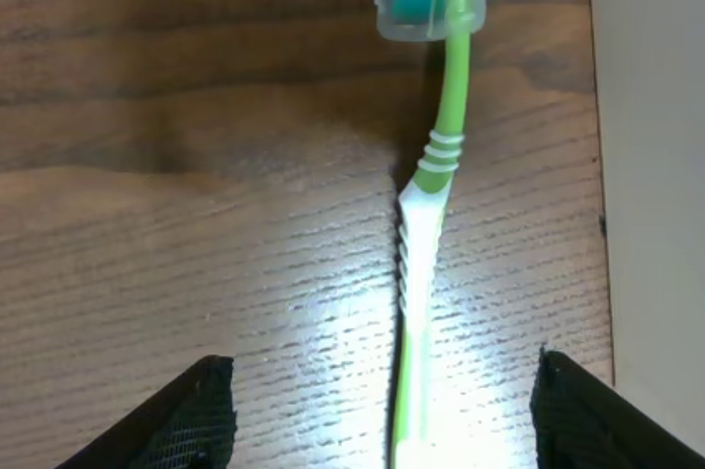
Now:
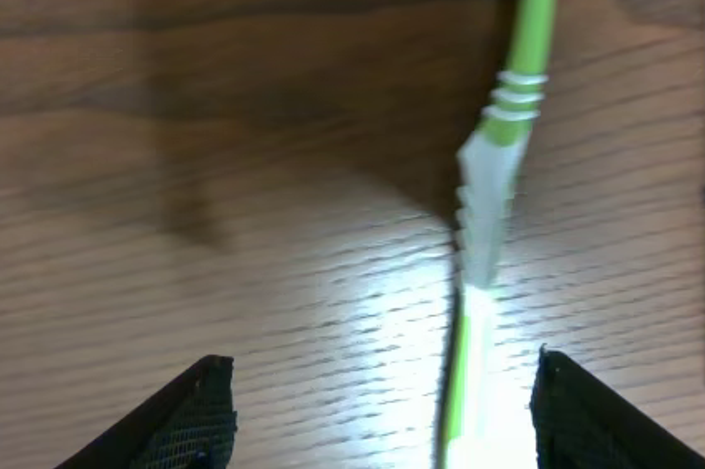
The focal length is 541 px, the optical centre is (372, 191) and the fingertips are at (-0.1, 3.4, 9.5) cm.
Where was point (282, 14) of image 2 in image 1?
[247, 84]
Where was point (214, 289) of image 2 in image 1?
[190, 318]
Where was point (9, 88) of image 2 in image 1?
[4, 148]
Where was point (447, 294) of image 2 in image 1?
[391, 315]
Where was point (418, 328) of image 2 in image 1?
[368, 345]
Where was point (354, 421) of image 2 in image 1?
[314, 430]
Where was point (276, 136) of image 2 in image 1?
[243, 185]
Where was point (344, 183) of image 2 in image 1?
[301, 223]
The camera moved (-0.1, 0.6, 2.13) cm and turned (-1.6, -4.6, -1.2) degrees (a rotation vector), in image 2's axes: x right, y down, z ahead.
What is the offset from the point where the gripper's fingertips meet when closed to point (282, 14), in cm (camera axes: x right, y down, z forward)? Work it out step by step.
Same point in image 1: (247, 84)
Lens distortion: small
Without the rotation = (247, 84) rotated by (1.6, 4.6, 1.2) degrees = (294, 68)
Shift in y = 68 − 14 = 54 px
Pixels from centre = 68 − 191 = -123 px
Depth = (focal length × move down − pixels from centre × move ahead) / shift = (541 × 0.6 − (-123) × 2.13) / 54 = (324.6 − (-261.99)) / 54 = 586.59 / 54 = 10.9 cm
Right of the camera = (x − centre x) × depth / focal length = (282 − 372) × 10.9 / 541 = -1.8 cm
Down from the camera = (y − centre y) × depth / focal length = (14 − 191) × 10.9 / 541 = -3.6 cm
Offset = (right, down, depth) − fingertips = (-1.8, -3.6, 10.9) − (-0.1, 3.4, 9.5) = (-1.7, -7.0, 1.4) cm
Between the fingers? no
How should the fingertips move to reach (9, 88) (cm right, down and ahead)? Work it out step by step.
Same point in image 1: (4, 148)
Lens distortion: small
Without the rotation = (4, 148) rotated by (1.6, 4.6, 1.2) degrees = (65, 128)
Shift in x = 65 − 9 = 56 px
Pixels from centre = 65 − 372 = -307 px
Depth = (focal length × move right − pixels from centre × move ahead) / shift = (541 × (-0.1) − (-307) × 2.13) / 56 = (-54.1 − (-653.91)) / 56 = 599.81 / 56 = 10.7 cm
Right of the camera = (x − centre x) × depth / focal length = (9 − 372) × 10.7 / 541 = -7.2 cm
Down from the camera = (y − centre y) × depth / focal length = (88 − 191) × 10.7 / 541 = -2.0 cm
Offset = (right, down, depth) − fingertips = (-7.2, -2.0, 10.7) − (-0.1, 3.4, 9.5) = (-7.1, -5.4, 1.2) cm
Between the fingers? no
